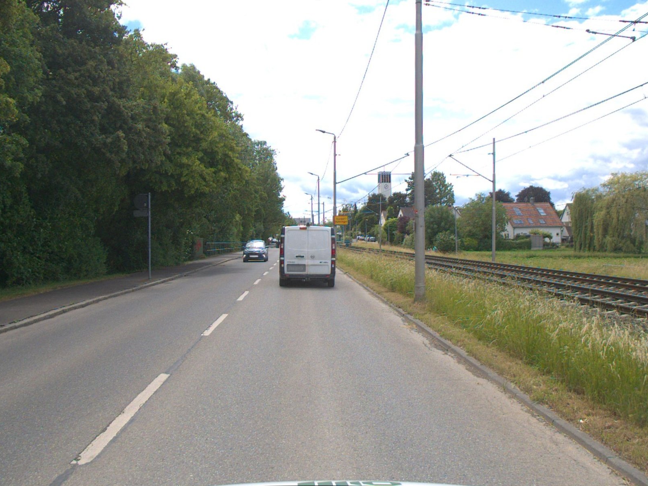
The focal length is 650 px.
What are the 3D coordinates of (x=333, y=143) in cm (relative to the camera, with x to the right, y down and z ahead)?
(70, -678, 4663)

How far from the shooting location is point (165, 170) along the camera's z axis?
29.3 m

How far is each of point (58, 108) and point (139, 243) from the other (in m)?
16.1

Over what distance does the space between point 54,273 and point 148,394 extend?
59.7 ft

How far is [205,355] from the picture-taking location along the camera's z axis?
8.73m

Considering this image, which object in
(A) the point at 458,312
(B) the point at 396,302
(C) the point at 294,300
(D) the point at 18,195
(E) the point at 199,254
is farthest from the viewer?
(E) the point at 199,254

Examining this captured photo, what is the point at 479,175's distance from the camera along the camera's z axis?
4713 cm

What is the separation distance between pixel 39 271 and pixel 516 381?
740 inches

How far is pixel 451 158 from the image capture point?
155 ft

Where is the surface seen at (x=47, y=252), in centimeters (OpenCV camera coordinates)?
(-954, 31, 2242)

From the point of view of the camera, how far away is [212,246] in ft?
198

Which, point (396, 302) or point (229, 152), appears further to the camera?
point (229, 152)

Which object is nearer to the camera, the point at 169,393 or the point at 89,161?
the point at 169,393

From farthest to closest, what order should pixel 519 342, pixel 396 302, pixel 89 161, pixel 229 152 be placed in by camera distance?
pixel 229 152
pixel 89 161
pixel 396 302
pixel 519 342

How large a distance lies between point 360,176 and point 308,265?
27.0 m

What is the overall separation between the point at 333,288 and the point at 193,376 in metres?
13.5

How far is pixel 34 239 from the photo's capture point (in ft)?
68.7

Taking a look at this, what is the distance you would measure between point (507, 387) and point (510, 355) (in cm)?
143

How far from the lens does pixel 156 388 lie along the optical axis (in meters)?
6.90

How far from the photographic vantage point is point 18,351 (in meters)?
9.55

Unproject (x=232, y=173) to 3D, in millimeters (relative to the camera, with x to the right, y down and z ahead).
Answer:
(-4987, -3610, 35613)

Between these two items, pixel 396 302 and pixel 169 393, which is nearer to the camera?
pixel 169 393

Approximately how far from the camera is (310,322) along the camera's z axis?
40.7 ft
